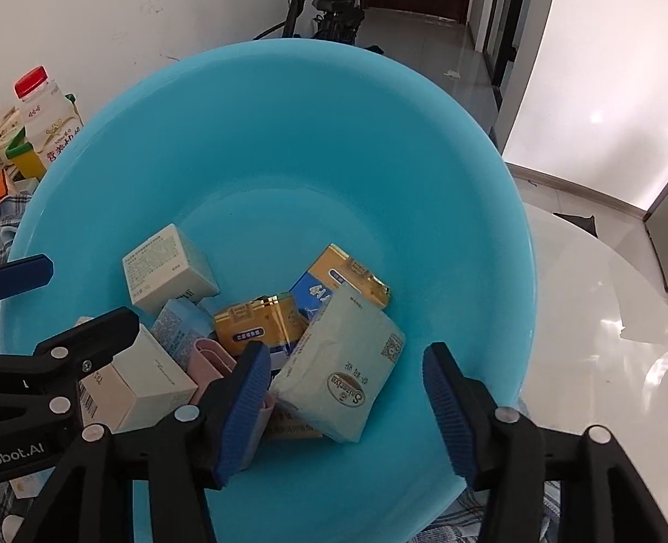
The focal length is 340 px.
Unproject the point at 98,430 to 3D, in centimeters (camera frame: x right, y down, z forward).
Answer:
(-6.1, 4.1, 6.4)

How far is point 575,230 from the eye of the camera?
31.1 centimetres

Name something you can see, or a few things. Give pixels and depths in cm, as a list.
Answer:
- glossy white round table (619, 332): 24.3 cm
- soft pale tissue packet (339, 377): 16.5 cm

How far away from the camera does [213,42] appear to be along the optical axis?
108.7 centimetres

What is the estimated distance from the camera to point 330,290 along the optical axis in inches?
8.72

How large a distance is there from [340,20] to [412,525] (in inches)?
70.73

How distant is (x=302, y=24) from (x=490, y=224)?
2338 millimetres

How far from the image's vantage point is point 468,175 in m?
0.14

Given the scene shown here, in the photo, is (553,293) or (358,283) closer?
(358,283)

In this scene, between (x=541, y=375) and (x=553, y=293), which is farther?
(x=553, y=293)

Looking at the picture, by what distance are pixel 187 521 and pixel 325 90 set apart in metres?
0.22

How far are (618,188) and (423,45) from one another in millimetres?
2005

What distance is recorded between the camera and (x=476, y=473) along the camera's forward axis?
0.06 m

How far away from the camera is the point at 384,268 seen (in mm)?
234

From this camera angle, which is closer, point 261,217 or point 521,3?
point 261,217

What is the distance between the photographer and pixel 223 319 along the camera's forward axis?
198mm

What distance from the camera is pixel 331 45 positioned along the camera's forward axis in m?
0.18

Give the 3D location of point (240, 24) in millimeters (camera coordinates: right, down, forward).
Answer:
(-442, -1135, 1206)
